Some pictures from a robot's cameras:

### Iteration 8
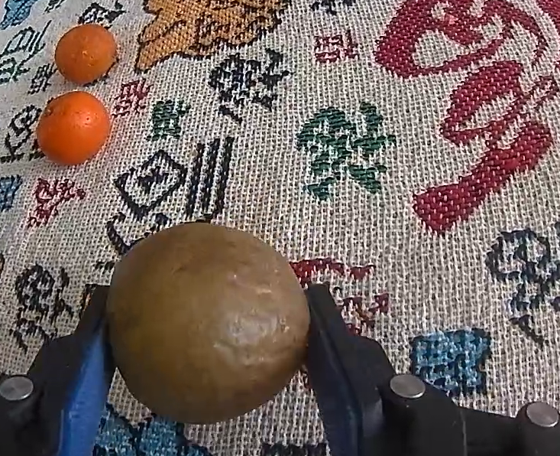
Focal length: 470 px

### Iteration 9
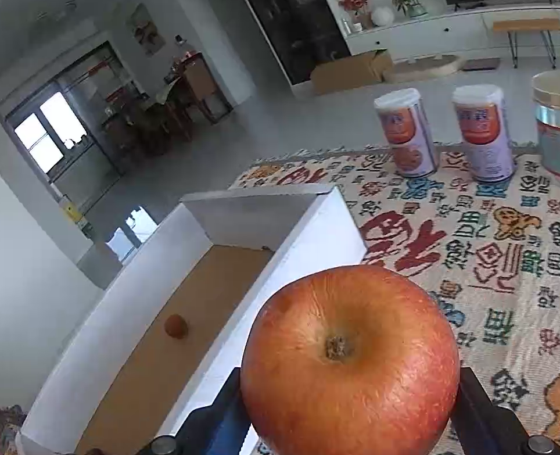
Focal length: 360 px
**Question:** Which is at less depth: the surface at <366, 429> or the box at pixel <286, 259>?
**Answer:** surface at <366, 429>

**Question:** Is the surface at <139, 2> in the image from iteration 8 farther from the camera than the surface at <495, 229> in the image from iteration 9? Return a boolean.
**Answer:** false

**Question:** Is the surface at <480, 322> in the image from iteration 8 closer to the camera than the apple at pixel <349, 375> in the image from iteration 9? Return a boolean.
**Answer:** false

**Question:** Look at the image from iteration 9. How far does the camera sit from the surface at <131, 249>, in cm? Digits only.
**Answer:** 253.1

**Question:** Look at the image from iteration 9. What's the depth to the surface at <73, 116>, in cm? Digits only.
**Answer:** 473.1

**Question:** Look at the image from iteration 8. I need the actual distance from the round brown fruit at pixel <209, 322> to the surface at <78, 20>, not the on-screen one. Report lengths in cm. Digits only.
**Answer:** 24.1

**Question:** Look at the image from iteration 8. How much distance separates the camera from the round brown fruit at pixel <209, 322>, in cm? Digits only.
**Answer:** 9.1

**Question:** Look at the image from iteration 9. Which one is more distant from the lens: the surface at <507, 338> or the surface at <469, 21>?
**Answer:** surface at <469, 21>

